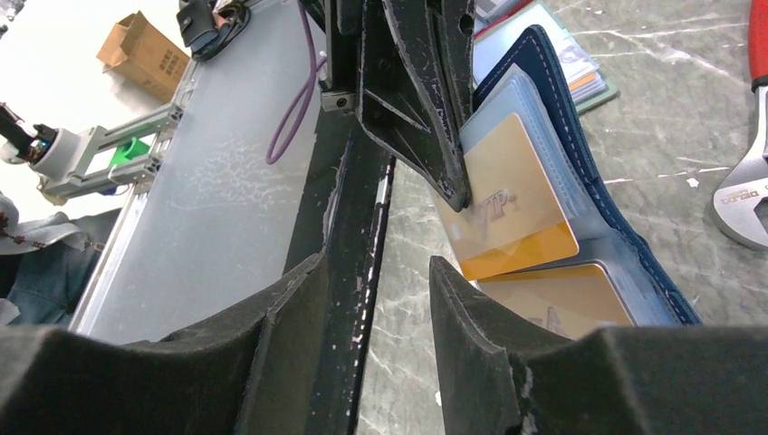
[request] How far apart sideways are the gripper tips and the red-handled wrench at (740, 195), and in what direction? Reply in plain English.
[reply] Around 9.0in right.
[request] How far apart sideways are the gripper tips and the gold card at (510, 235), and in what direction? Reply in plain English.
[reply] Around 2.1in right.
[request] How far apart sideways are the gripper tips and the card holder at (662, 307), and in what direction? Reply in plain English.
[reply] Around 3.6in right.
[request] In the direction the gripper is pointing, how far off is the red-handled wrench at (740, 195)? Reply in plain English.
[reply] Something like 3.5in.
